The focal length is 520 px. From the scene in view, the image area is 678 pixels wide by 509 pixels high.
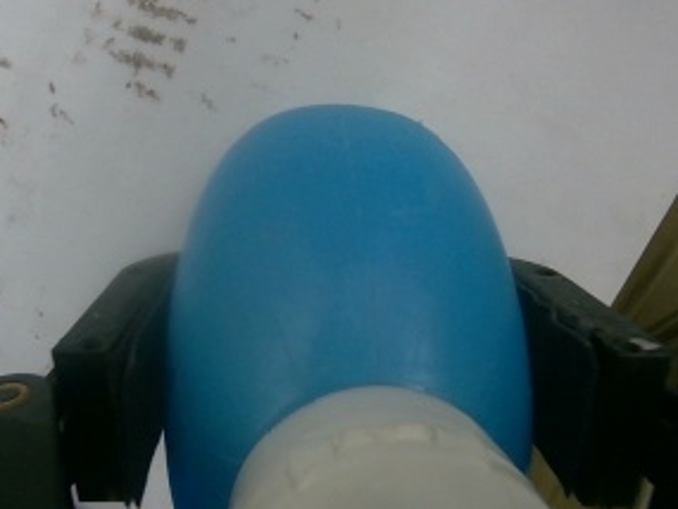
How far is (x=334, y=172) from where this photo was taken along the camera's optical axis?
86 millimetres

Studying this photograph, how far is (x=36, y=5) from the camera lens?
19.7cm

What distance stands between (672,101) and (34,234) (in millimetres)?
285

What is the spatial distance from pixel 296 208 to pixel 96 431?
0.146 ft

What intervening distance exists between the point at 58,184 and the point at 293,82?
110mm

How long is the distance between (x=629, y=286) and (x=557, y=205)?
190 mm

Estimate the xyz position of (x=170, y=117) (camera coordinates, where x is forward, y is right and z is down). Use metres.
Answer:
(0.211, -0.072, -0.058)

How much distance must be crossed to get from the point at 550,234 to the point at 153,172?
0.585 feet

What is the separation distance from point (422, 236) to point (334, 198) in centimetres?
1.5

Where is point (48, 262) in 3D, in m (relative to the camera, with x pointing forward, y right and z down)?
(0.213, -0.127, 0.004)

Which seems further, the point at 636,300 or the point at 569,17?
the point at 636,300

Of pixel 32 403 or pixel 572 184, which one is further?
pixel 572 184

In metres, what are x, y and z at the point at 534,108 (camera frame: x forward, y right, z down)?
(0.234, 0.084, -0.064)

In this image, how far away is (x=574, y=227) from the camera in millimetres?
245

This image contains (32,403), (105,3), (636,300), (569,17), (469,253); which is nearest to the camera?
(32,403)

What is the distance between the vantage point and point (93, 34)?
202mm

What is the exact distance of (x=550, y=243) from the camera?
0.801 ft

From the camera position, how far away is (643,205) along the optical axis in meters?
0.247

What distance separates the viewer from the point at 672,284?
0.383 meters

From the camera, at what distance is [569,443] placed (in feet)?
0.272

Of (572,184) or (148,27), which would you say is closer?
(148,27)

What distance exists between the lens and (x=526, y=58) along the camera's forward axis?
9.05 inches

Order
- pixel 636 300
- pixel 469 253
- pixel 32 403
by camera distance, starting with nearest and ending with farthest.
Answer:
pixel 32 403 < pixel 469 253 < pixel 636 300
